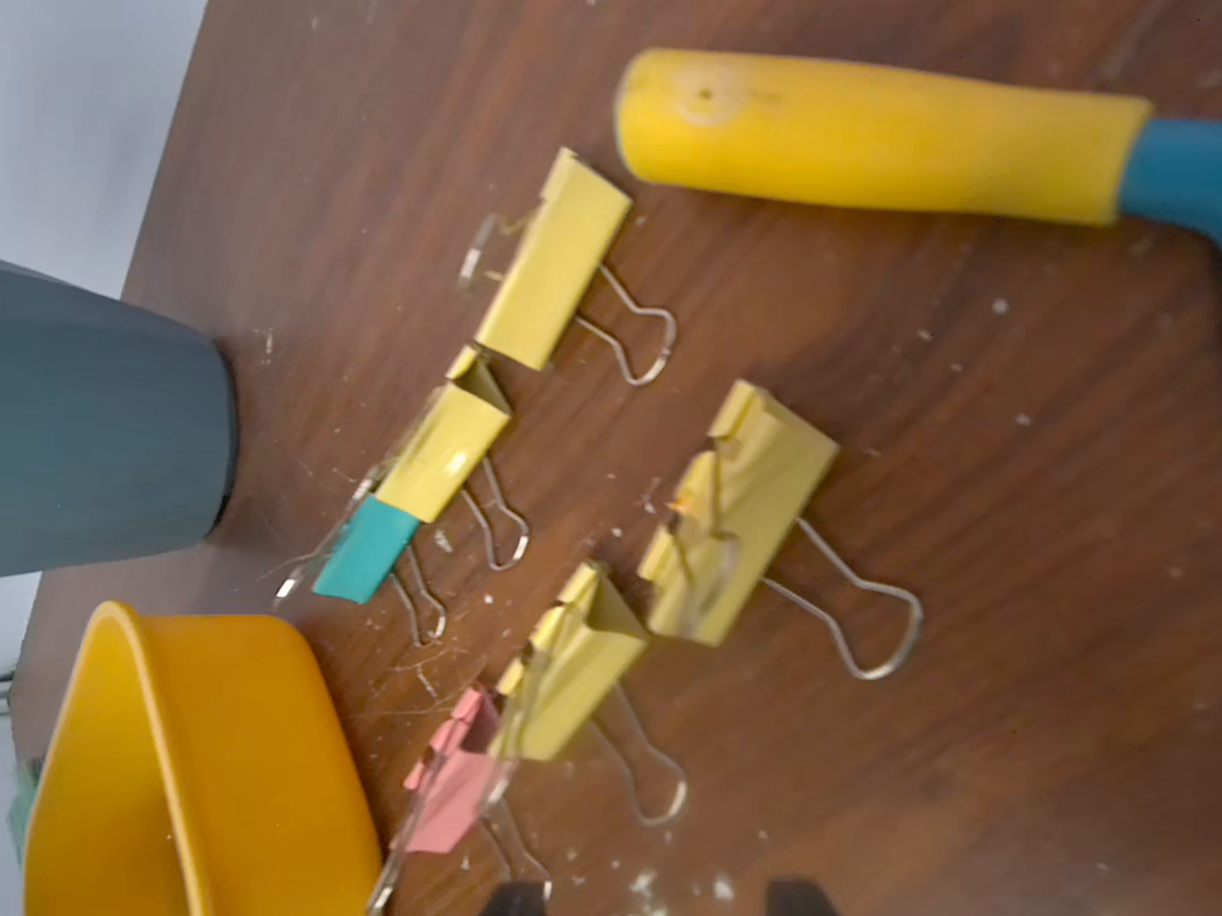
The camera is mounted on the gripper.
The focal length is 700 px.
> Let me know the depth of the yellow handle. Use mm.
126
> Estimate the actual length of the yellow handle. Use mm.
97
